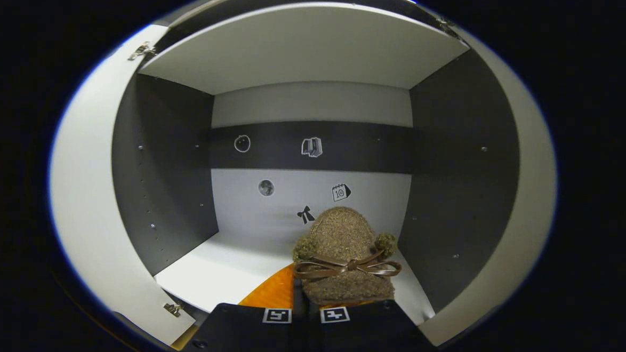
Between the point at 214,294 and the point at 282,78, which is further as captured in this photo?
the point at 282,78

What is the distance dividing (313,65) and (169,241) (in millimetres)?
488

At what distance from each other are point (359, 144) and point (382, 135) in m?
0.060

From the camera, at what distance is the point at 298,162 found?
361mm

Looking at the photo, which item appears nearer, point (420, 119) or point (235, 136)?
point (420, 119)

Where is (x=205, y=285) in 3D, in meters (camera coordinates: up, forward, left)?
(-0.212, 0.187, 0.185)

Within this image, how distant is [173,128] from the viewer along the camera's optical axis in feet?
0.790

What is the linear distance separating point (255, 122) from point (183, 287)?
1.375 feet

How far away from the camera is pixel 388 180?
0.347 m

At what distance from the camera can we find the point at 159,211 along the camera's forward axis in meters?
0.207

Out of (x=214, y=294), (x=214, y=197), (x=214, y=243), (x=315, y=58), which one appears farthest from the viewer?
(x=214, y=197)

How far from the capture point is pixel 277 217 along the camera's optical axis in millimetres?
380

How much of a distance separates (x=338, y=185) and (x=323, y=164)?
0.061 metres

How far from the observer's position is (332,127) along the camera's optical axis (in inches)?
13.64

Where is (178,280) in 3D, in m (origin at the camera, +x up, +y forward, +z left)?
(-0.212, 0.172, 0.241)

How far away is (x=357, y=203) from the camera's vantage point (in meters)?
0.359

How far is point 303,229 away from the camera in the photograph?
1.238 feet

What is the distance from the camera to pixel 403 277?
0.773 feet

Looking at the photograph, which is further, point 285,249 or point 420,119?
point 285,249

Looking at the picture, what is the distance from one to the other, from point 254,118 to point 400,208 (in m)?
0.414

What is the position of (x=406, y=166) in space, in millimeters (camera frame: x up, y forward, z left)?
(28, 339, -211)

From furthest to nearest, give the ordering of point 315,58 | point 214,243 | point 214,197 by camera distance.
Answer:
point 214,197, point 214,243, point 315,58

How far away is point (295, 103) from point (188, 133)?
25.5cm
